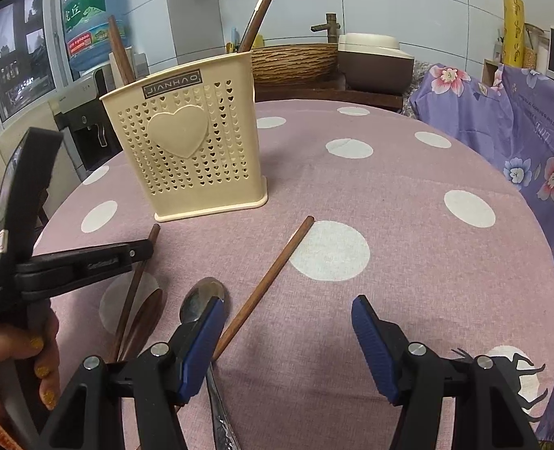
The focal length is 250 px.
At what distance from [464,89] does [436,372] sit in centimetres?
78.4

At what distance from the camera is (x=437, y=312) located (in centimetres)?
14.8

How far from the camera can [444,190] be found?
0.253 meters

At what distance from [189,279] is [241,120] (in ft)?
0.464

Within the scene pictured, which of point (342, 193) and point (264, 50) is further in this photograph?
point (264, 50)

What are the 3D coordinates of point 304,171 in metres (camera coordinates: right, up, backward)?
(0.034, 0.066, -0.306)

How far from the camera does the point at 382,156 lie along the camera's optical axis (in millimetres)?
323

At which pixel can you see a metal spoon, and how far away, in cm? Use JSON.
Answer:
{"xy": [227, 441], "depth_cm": 10.2}

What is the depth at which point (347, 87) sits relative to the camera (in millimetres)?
678

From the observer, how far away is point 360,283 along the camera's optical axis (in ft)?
0.588

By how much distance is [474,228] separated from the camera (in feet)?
0.668

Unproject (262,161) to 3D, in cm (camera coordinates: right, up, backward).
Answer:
(-2.1, 8.8, -34.0)

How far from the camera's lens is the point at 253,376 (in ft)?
0.447

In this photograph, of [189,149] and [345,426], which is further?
[189,149]

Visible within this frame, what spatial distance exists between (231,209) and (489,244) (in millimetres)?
273

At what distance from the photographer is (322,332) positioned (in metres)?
0.155

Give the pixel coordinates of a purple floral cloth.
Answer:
[552, 144]

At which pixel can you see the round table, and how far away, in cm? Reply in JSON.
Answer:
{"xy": [410, 201], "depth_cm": 24.4}

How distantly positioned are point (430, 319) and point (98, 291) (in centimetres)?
29.4

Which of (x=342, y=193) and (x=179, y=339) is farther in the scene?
(x=342, y=193)
